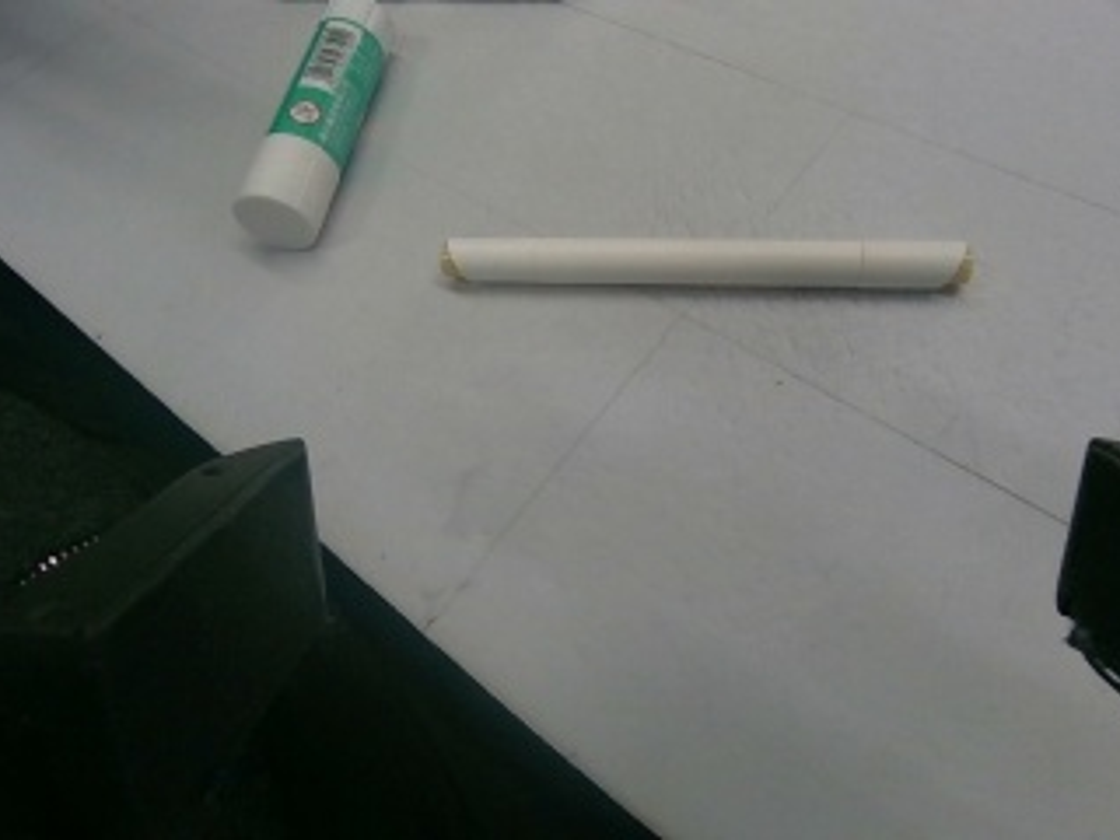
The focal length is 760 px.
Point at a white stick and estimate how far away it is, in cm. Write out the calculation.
Position in the image: (848, 264)
Opposite edges: (442, 260), (971, 266)
Span in the image = √((971 - 442)² + (266 - 260)²) = 529 px
Physical span ≈ 14.6 cm
Distance = focal length · physical span / span in the image = 760 · 14.6 / 529 = 21.0 cm
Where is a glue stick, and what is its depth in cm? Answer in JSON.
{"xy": [281, 204], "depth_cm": 22.8}
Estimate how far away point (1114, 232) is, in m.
0.206
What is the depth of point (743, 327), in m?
0.209
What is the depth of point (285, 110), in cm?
24.1
